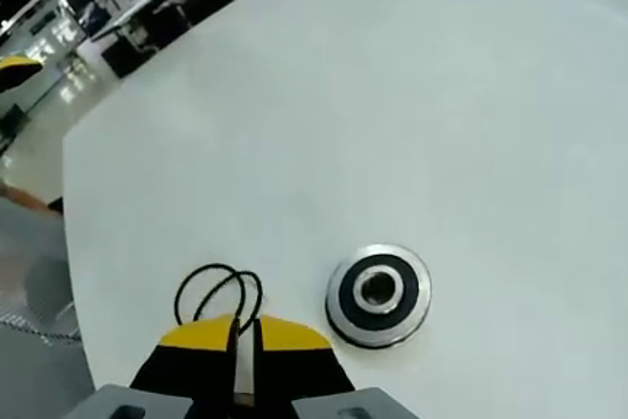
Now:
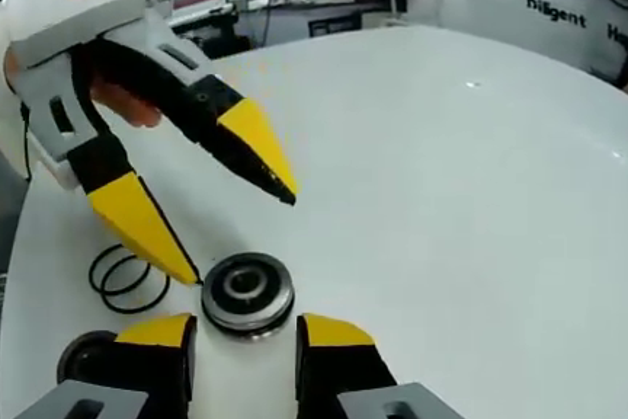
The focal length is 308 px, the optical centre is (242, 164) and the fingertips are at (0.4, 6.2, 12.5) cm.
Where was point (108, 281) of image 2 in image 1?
[204, 311]
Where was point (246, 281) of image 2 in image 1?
[378, 288]
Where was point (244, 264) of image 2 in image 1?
[371, 267]
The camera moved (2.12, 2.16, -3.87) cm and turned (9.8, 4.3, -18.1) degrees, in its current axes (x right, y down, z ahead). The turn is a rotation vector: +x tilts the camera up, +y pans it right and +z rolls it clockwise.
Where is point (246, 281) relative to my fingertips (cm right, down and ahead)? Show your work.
Match in image 1: (378, 288)
Lens distortion: too large to triangulate
Depth ≈ 13.1 cm
Right of the camera ≈ 0.2 cm
Down from the camera ≈ 5.2 cm
Offset = (right, down, depth) - fingertips = (0.2, 5.2, 13.1) - (0.4, 6.2, 12.5) = (-0.2, -1.0, 0.6) cm
Between the fingers? maybe
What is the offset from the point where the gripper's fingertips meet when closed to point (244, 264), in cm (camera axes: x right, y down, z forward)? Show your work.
Match in image 1: (371, 267)
Lens distortion: too large to triangulate
Depth ≈ 14.0 cm
Right of the camera ≈ 0.1 cm
Down from the camera ≈ 4.7 cm
Offset = (right, down, depth) - fingertips = (0.1, 4.7, 14.0) - (0.4, 6.2, 12.5) = (-0.3, -1.5, 1.5) cm
Between the fingers? maybe
